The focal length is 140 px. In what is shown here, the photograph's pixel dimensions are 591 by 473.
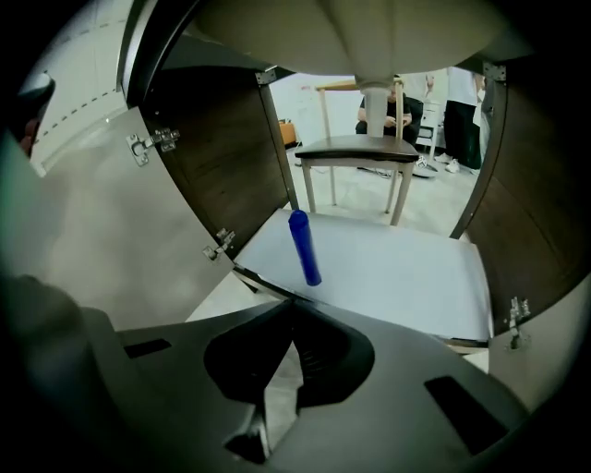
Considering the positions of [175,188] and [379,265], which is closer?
[175,188]

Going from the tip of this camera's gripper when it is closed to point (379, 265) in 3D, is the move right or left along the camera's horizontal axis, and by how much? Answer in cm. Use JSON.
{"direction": "right", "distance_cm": 20.1}

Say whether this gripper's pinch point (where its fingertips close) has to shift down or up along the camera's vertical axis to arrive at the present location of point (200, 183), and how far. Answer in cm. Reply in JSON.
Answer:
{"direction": "up", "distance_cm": 17.0}

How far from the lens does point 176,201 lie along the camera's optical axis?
0.225 meters

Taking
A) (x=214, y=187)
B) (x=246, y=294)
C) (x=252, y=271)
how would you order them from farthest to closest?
(x=246, y=294) → (x=252, y=271) → (x=214, y=187)

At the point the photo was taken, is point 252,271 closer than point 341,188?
Yes

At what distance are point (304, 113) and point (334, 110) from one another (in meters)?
0.566

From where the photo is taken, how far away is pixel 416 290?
22.5cm

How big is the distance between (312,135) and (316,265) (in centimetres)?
253.3

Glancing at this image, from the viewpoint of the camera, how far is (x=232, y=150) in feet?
1.079

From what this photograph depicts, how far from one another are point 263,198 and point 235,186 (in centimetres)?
12.6

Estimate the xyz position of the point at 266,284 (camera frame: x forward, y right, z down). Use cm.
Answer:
(34.2, -7.4, 13.1)

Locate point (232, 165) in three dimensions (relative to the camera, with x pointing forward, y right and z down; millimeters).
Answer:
(342, -174, -186)

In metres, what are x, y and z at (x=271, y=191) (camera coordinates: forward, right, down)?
(0.505, -0.091, -0.156)

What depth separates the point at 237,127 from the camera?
0.323 meters

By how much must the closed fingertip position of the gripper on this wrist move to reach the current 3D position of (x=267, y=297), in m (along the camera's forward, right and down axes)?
(0.404, -0.103, 0.197)

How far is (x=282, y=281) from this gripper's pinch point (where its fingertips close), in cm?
22.5

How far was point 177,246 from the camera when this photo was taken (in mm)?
246

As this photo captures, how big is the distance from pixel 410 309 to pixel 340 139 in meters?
0.600

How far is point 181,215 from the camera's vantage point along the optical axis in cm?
24.0

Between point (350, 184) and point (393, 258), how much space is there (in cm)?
85.6

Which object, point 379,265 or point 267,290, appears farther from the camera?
point 267,290

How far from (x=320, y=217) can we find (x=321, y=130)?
253.7 centimetres

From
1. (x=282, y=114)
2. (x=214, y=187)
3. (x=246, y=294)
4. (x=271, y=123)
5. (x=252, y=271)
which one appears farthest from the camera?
(x=282, y=114)

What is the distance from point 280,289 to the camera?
1.047 feet

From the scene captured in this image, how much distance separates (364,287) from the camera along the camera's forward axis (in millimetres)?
263

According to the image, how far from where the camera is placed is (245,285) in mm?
559
